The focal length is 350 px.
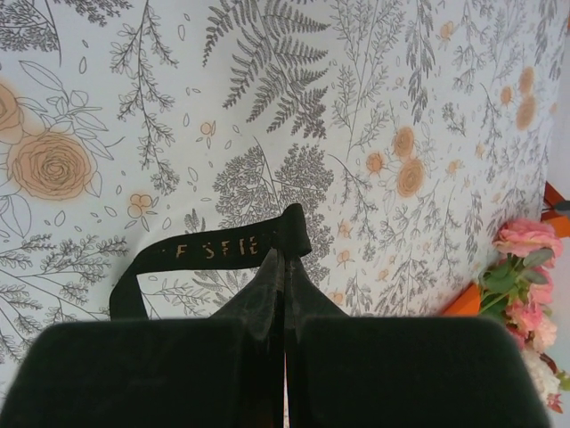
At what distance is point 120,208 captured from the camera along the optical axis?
0.223 metres

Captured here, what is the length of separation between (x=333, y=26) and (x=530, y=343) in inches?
22.02

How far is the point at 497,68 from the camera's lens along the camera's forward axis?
371 mm

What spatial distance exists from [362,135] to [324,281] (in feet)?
0.461

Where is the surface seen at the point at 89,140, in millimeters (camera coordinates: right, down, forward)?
(-113, -44, 203)

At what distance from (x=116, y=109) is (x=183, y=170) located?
5.5 cm

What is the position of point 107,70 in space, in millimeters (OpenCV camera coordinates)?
(-99, -82, 197)

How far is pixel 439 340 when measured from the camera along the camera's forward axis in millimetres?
32

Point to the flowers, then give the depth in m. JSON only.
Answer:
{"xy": [525, 267], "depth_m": 0.453}

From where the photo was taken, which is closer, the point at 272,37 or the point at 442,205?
the point at 272,37

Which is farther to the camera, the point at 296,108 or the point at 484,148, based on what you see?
the point at 484,148

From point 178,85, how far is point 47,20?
71 millimetres

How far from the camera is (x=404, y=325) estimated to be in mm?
33

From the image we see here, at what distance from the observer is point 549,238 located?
0.438m

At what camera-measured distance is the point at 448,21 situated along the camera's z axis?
31.5 cm

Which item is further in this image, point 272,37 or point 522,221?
point 522,221

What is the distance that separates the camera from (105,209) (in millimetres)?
219

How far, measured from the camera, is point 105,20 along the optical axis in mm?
189
